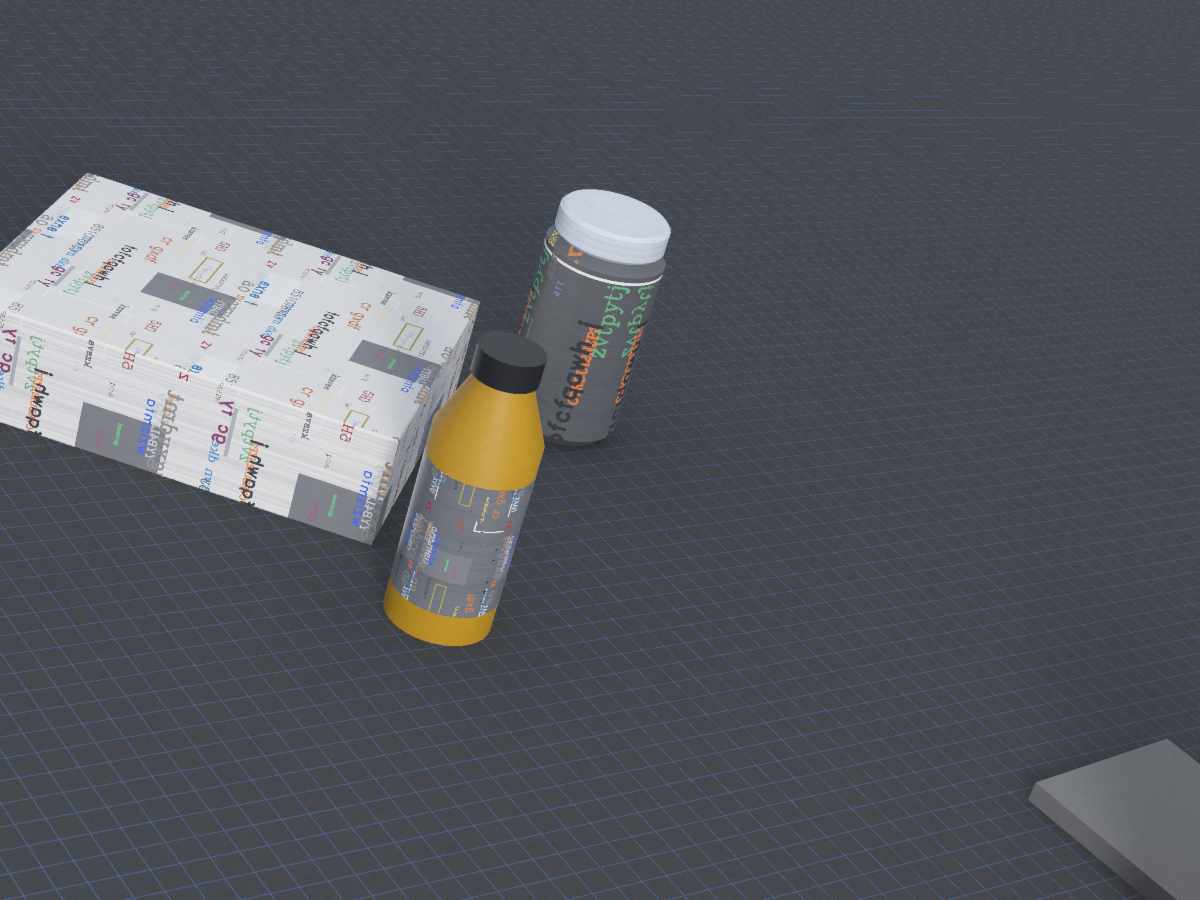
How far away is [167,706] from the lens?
0.981 m

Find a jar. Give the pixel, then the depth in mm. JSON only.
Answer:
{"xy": [592, 309], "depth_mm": 1219}

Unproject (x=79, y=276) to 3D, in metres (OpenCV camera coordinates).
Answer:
(-0.244, -0.081, 1.155)

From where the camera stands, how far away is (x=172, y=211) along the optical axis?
1.244 metres

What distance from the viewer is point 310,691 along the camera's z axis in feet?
3.332

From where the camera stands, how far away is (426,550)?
3.457 ft

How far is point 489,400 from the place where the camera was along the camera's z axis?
1027 millimetres

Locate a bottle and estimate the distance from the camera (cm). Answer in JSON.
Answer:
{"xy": [470, 497], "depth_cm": 103.7}

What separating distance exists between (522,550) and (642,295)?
151mm

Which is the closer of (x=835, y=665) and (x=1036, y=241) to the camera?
(x=835, y=665)

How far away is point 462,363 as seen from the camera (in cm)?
126.5

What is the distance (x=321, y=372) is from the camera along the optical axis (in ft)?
3.732

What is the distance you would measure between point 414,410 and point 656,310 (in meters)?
0.336

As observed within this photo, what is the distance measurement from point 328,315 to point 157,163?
0.288 m

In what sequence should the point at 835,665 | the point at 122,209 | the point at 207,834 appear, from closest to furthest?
the point at 207,834, the point at 835,665, the point at 122,209

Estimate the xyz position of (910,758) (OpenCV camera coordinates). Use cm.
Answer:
(13.8, 13.7, 109.4)

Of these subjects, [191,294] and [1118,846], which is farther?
[191,294]

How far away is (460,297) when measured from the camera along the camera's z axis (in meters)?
1.247

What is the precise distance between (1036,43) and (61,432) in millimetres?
1238
